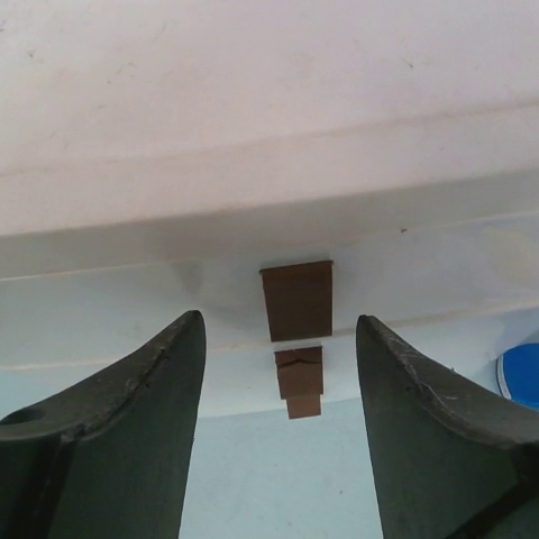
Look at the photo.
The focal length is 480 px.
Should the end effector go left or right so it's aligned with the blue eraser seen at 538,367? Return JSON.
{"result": "right"}

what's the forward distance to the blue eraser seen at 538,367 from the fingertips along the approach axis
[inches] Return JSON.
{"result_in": 2.7}

